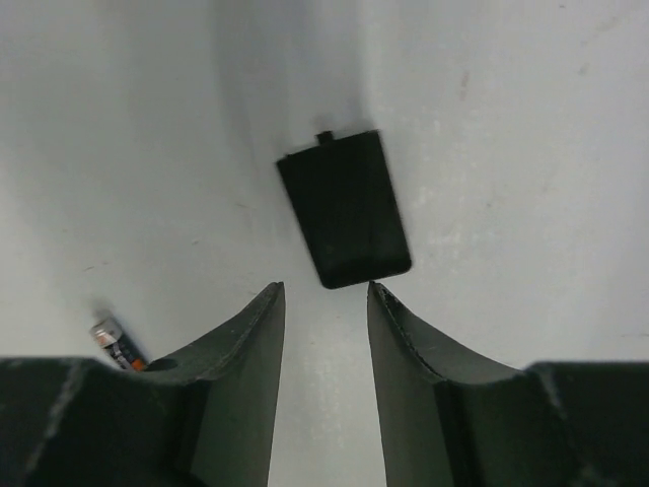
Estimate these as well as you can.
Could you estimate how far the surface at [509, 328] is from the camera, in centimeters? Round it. 18 cm
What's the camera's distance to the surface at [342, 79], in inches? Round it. 5 in
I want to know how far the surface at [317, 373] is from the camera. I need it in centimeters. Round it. 19 cm
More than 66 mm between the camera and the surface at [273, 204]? Yes
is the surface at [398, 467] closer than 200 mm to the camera Yes
